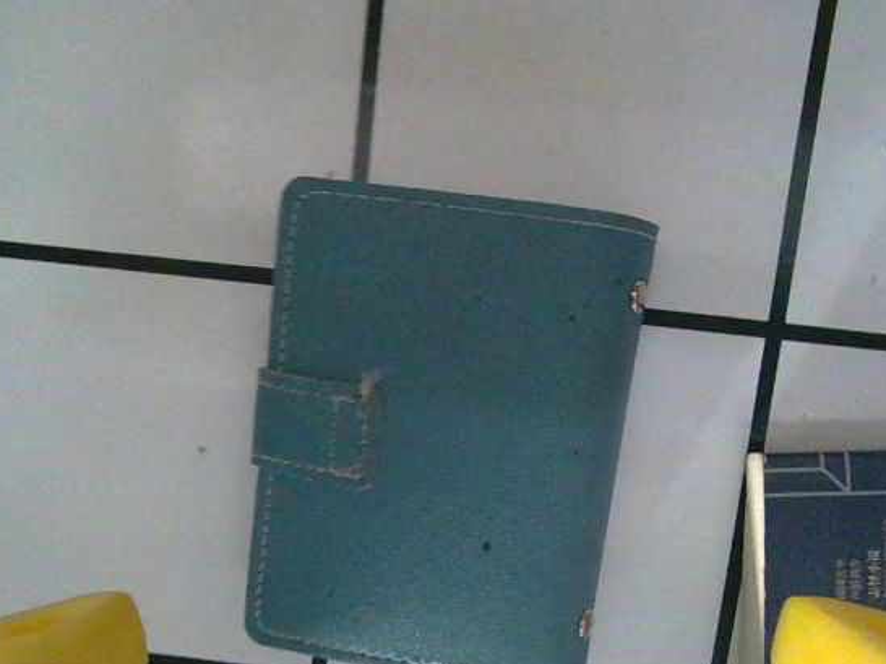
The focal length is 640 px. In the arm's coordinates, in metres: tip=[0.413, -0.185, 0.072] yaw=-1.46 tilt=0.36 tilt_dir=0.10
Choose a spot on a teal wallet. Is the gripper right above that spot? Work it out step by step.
Teal wallet: pixel (453, 439)
Where the gripper would land: (457, 531)
Gap right in the picture: about -0.001 m
Gap up in the picture: about 0.020 m
Picture right, in the arm's axes = (cos(yaw), sin(yaw)) = (cos(-1.46), sin(-1.46)) = (0.111, -0.994)
Picture up, in the arm's axes = (-sin(yaw), cos(yaw)) = (0.994, 0.111)
Move = gap right * picture right + gap up * picture up = -0.001 * (0.111, -0.994) + 0.020 * (0.994, 0.111) = (0.020, 0.003) m
New position = tip + move = (0.413, -0.185) + (0.020, 0.003) = (0.433, -0.182) m
Distance to move = sqrt(0.020^2 + 0.003^2) = 0.02022 m
Lined up (within 0.02 m)? 0.02022 >= 0.02, so no
